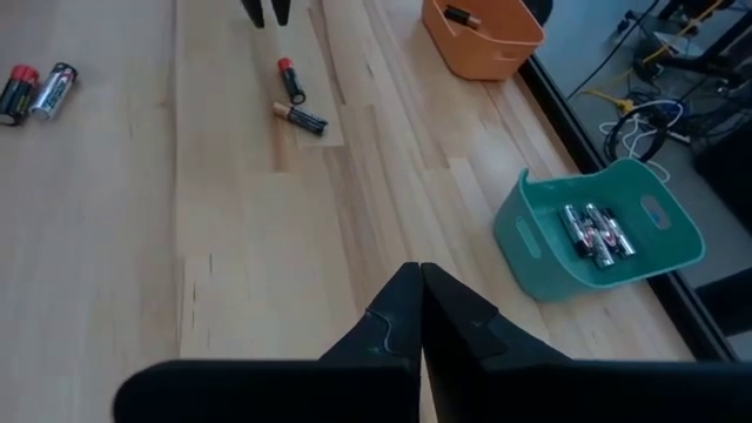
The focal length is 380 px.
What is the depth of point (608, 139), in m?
1.882
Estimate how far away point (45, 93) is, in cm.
27.0
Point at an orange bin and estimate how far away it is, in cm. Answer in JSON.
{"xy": [484, 53], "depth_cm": 40.3}
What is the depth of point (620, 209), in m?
0.354
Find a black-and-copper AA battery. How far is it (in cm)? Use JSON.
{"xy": [21, 84], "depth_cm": 27.0}
